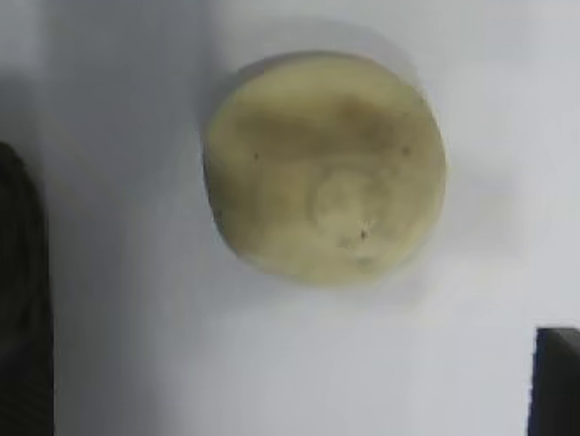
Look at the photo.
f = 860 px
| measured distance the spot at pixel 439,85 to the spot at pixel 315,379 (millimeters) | 90 |
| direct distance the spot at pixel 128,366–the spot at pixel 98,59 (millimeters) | 89 |
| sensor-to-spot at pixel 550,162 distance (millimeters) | 234 |
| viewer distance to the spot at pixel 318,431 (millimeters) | 248 |
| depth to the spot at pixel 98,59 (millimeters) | 240 |
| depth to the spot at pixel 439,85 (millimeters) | 236 |
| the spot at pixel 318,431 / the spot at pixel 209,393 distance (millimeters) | 33 |
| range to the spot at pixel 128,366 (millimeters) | 253 |
